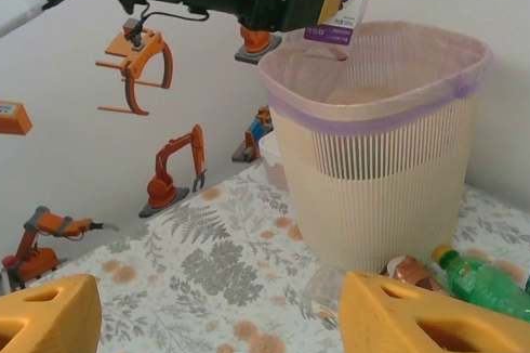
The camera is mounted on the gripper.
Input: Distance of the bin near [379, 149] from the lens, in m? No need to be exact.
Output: It's roughly 0.47 m from the lens.
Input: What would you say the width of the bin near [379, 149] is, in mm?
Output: Roughly 236 mm.
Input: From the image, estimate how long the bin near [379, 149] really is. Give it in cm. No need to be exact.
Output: I make the bin near [379, 149] about 35 cm.
